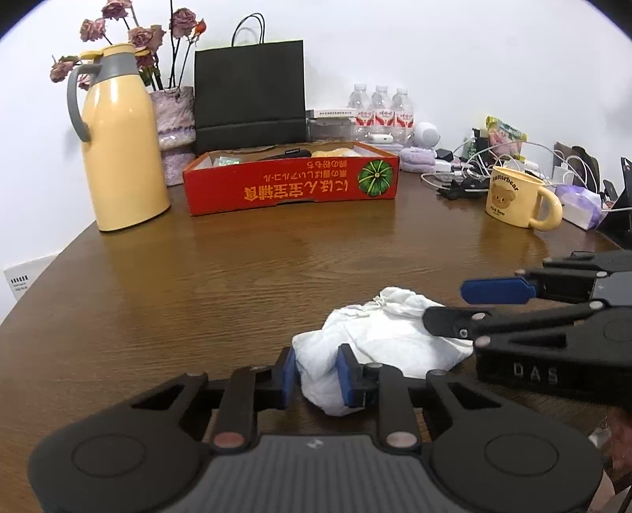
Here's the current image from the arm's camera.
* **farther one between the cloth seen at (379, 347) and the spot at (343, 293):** The spot at (343, 293)
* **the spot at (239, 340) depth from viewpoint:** 191 millimetres
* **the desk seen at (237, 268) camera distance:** 270 millimetres
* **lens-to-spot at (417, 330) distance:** 161 millimetres
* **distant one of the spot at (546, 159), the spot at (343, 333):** The spot at (546, 159)
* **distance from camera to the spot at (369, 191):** 430 millimetres
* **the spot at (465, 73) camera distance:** 646 millimetres
